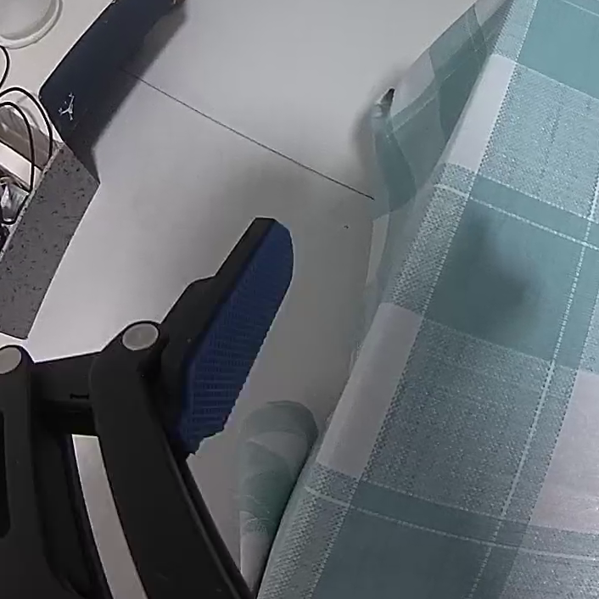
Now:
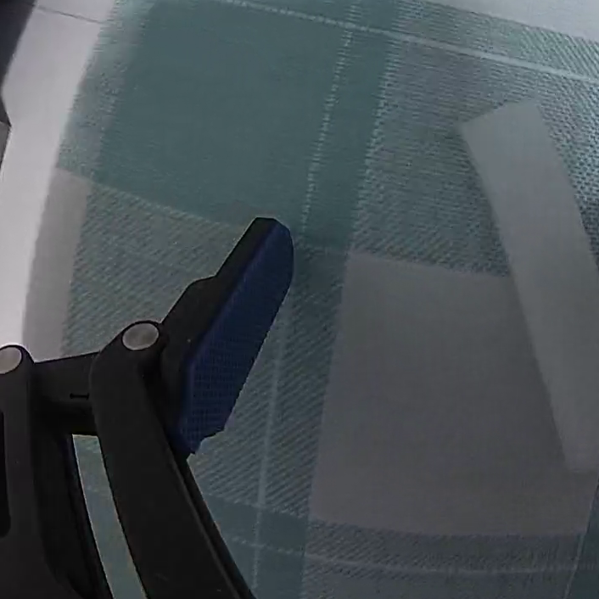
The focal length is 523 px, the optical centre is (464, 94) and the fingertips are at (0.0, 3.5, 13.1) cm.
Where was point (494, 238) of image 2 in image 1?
out of view
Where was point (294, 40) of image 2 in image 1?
[554, 248]
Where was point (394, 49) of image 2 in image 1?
out of view
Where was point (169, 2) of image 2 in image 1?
[473, 211]
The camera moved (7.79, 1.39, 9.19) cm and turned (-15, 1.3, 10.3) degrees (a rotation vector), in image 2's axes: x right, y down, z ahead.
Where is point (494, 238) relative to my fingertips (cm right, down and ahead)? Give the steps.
Match in image 1: out of view, so can't triangulate
Estimated depth ~ 11.5 cm
Right of the camera = (x - centre x) * depth / focal length = (494 - 464) * 11.5 / 523 = 0.7 cm
Down from the camera = (y - centre y) * depth / focal length = (238 - 94) * 11.5 / 523 = 3.2 cm
Offset = (right, down, depth) - fingertips = (0.7, 3.2, 11.5) - (0.0, 3.5, 13.1) = (0.7, -0.3, -1.6) cm
If I closed now, would that point be between the fingertips? yes
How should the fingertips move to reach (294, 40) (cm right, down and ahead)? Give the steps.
Match in image 1: (554, 248)
Lens distortion: small
Corrected for the turn = (554, 248) rotated by (15, -1.3, -10.3) degrees = (552, 91)
Shift in x = 552 - 294 = 258 px
Pixels from centre = 552 - 464 = 88 px
Depth = (focal length * move right - pixels from centre * move ahead) / shift = (523 * 7.79 - 88 * 9.19) / 258 = (4074.17 - 808.72) / 258 = 3265.45 / 258 = 12.7 cm
Right of the camera ~ -4.3 cm
Down from the camera ~ -1.4 cm
Offset = (right, down, depth) - fingertips = (-4.3, -1.4, 12.7) - (0.0, 3.5, 13.1) = (-4.3, -4.9, -0.4) cm
If I closed now, would that point be between the fingertips? no
